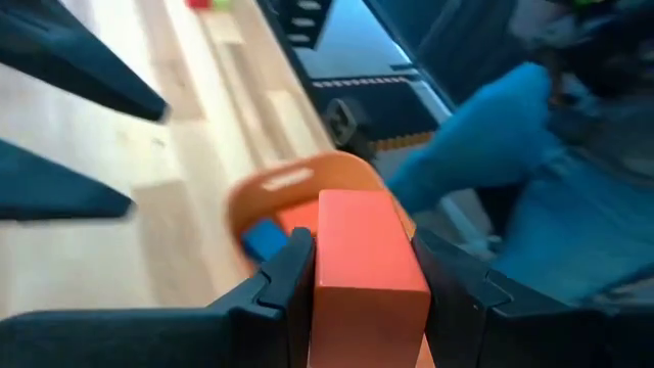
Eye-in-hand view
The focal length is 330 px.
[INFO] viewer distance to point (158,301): 0.9 ft
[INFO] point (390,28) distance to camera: 7.8 ft
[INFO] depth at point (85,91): 0.4 ft
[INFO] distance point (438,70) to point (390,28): 1.8 ft
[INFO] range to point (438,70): 6.9 ft
